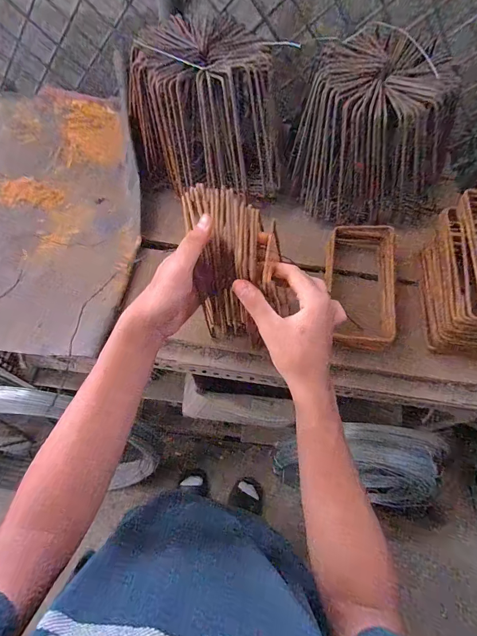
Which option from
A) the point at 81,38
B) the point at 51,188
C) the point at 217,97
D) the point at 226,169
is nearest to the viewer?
the point at 217,97

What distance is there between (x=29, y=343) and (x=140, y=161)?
0.355 meters

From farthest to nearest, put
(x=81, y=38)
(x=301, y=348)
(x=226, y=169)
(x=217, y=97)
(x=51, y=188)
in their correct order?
1. (x=81, y=38)
2. (x=51, y=188)
3. (x=226, y=169)
4. (x=217, y=97)
5. (x=301, y=348)

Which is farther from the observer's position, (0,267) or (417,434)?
(417,434)

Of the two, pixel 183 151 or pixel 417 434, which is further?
pixel 417 434

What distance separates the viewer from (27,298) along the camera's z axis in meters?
0.519

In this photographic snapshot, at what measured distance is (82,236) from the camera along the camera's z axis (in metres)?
0.594

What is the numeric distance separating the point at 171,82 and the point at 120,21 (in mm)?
458

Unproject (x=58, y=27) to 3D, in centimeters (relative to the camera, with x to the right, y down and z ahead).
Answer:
(-43.8, -70.7, 81.9)

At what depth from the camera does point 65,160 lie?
0.682 metres

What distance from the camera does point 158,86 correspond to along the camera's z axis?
52.1 cm

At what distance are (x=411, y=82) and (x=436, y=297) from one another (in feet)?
1.059

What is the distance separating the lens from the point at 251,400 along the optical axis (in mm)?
702

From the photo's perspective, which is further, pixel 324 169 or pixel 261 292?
pixel 324 169

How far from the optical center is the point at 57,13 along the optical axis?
2.600 feet

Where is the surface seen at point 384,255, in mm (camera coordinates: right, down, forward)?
(245, -104, 566)

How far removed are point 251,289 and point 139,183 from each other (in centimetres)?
38.1

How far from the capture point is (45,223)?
0.604 meters

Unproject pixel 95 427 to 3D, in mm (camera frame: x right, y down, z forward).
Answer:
(-143, 110, 337)

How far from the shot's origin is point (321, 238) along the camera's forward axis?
63.0 cm

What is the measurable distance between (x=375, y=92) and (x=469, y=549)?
737 millimetres

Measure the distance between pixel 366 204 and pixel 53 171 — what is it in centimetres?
60.5

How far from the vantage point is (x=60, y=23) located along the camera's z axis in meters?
0.812
